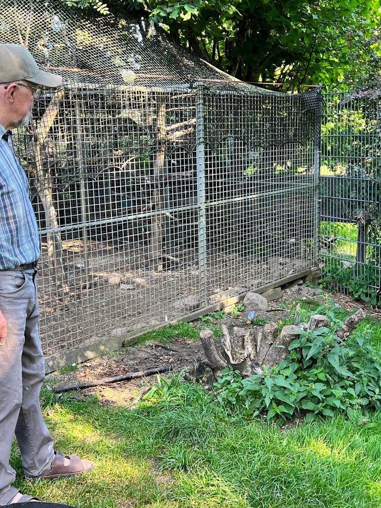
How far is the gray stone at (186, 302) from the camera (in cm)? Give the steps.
Endpoints: (173, 304), (199, 304)
True size ≈ 27.4 cm
Apparent size = 199 - 173 = 26 px
Focal length ≈ 570 px
Distance = focal length · true size / apparent size = 570 · 27.4 / 26 = 600.7 cm
